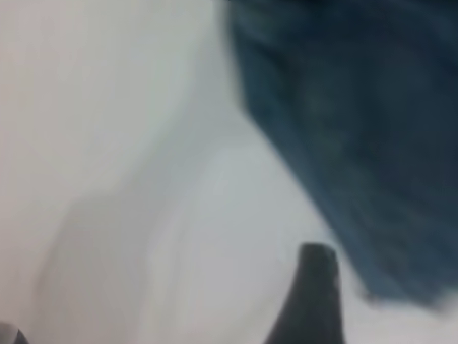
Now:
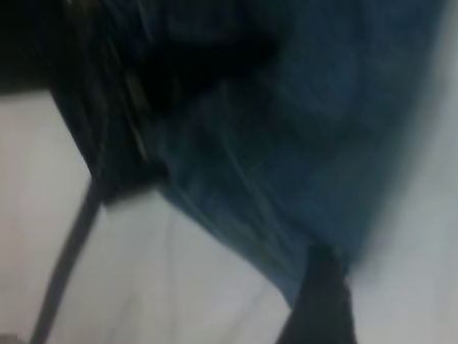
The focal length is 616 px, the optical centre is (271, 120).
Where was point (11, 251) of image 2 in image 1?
[39, 237]
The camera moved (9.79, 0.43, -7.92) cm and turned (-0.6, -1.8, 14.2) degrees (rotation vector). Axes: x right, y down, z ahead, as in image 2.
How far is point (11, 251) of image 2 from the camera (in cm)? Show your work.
Same point in image 1: (39, 237)
Lens distortion: small
With the camera's turn undone = (39, 237) rotated by (0.6, 1.8, -14.2) degrees = (96, 279)
Parallax in x = 96 − 11 = 85 px
Pixels from centre = 96 − 271 = -175 px
Depth = (focal length × move right − pixels from centre × move ahead) / parallax = (616 × 9.79 − (-175) × (-7.92)) / 85 = (6030.64 − 1386) / 85 = 4644.64 / 85 = 54.6 cm
